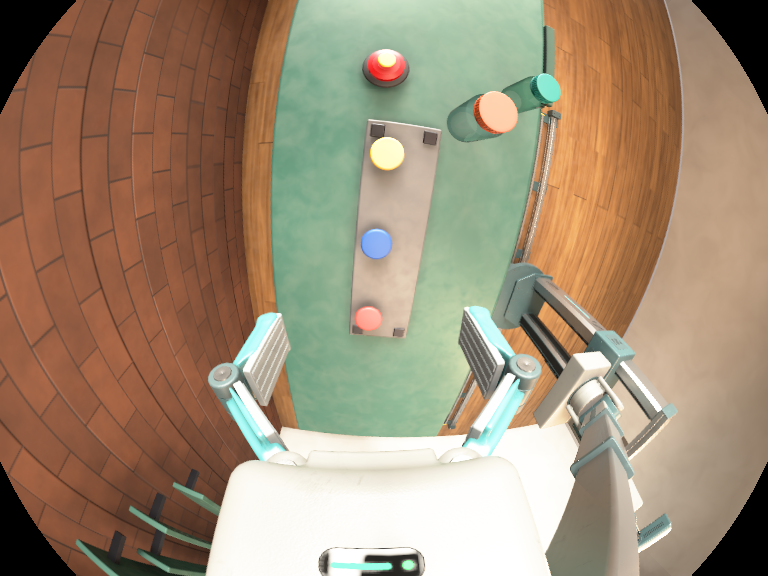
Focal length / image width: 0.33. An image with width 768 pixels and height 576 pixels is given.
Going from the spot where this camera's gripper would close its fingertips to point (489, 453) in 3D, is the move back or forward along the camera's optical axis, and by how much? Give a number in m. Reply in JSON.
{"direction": "back", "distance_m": 0.070}

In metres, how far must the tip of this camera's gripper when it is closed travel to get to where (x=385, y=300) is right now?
0.386

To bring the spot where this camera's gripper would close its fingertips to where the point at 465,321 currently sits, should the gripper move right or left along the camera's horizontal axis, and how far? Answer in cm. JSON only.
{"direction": "right", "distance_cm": 4.8}

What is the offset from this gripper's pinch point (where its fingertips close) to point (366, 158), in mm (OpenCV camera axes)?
(-24, -242, 258)

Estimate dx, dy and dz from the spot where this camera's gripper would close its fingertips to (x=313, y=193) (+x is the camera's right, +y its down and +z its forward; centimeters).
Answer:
(-12.1, -19.2, 29.0)

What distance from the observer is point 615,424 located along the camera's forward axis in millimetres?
365

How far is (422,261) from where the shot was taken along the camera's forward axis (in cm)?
49.2

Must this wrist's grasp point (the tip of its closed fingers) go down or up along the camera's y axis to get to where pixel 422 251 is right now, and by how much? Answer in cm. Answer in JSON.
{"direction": "up", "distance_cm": 9.1}

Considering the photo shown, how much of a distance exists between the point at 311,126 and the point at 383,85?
0.467ft

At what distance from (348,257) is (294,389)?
434 millimetres

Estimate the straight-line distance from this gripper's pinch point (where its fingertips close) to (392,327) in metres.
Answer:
0.424

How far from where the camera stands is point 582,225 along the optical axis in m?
1.373

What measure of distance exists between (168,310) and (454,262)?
101.7cm

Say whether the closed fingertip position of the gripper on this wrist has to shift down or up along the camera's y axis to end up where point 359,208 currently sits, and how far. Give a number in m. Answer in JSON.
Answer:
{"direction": "up", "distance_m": 0.163}

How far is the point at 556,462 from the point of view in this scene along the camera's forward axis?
197.9 centimetres

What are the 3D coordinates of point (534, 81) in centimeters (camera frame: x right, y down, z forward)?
(22.1, -30.4, 23.8)

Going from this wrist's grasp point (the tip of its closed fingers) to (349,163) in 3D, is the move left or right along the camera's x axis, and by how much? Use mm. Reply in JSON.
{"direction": "left", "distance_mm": 54}

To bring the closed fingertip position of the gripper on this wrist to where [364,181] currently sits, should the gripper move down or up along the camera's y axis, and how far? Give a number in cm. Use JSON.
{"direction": "up", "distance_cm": 20.6}

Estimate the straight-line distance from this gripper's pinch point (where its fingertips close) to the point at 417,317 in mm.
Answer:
428

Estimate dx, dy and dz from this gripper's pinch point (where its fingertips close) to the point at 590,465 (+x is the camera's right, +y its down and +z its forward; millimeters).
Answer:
(275, 210, 59)
